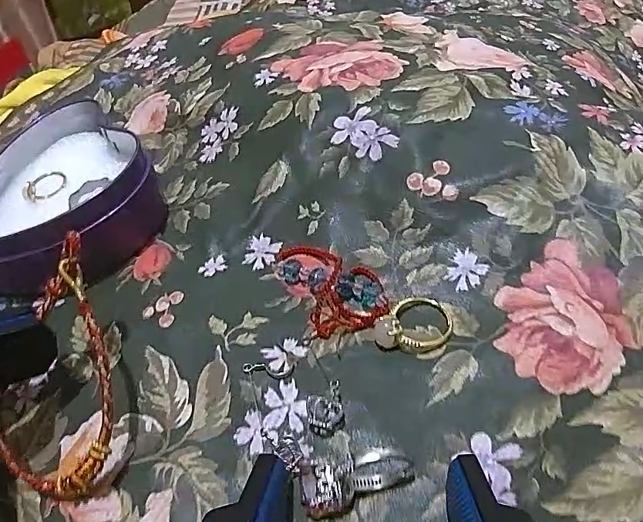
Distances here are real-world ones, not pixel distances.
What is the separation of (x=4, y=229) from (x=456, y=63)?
0.22 m

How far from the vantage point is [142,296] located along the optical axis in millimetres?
167

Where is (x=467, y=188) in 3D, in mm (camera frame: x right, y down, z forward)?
(52, -27, 166)

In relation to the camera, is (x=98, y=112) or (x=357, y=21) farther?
(x=357, y=21)

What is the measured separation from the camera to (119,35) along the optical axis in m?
0.42

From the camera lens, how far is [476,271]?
15.6 cm

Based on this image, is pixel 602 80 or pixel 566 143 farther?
pixel 602 80

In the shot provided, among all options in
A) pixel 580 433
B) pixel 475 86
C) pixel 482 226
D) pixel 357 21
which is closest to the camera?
pixel 580 433

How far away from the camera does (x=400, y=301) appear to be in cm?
15.5

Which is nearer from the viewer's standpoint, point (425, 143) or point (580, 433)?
point (580, 433)

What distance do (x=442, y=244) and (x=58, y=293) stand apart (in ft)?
0.42

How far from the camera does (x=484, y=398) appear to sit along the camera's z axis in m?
0.13

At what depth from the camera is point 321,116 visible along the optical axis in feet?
0.64

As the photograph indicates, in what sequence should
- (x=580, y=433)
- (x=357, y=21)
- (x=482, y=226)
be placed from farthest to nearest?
(x=357, y=21), (x=482, y=226), (x=580, y=433)

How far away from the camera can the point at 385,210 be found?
0.565 ft

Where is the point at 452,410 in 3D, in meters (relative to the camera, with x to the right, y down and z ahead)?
(0.037, 0.042, 0.126)

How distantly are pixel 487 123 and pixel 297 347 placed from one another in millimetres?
116

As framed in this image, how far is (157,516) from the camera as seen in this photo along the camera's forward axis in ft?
0.37

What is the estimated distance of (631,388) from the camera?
0.11m

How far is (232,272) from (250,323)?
0.03 metres

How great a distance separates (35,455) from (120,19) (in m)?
1.59

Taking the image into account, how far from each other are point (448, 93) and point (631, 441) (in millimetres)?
153

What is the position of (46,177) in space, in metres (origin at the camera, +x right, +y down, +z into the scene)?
(-0.127, -0.044, 0.193)
